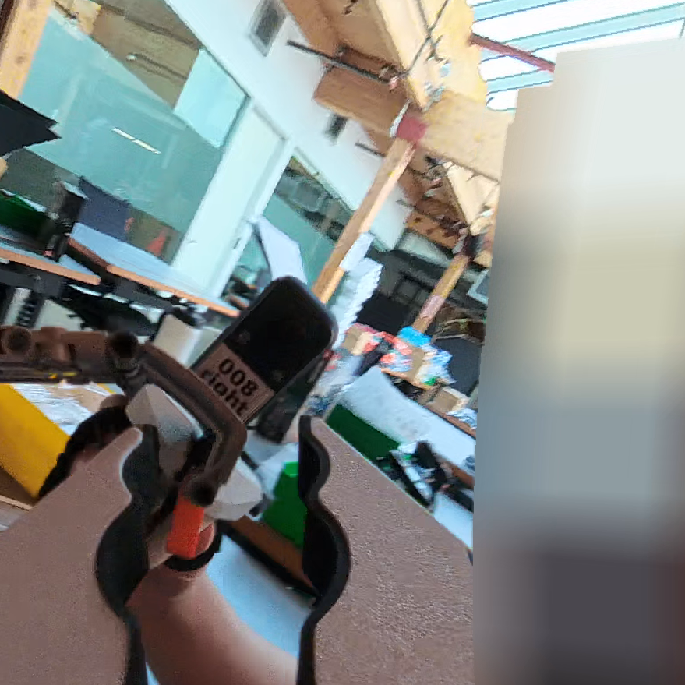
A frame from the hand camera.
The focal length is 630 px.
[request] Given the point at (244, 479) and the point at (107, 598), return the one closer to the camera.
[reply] The point at (107, 598) is nearer the lens.
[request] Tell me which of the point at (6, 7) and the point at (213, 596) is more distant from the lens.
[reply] It would be the point at (6, 7).
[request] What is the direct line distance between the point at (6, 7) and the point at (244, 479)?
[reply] My estimate is 3570mm.
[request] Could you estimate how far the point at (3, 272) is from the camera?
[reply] Looks like 2215mm.
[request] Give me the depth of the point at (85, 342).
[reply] That's 142mm.
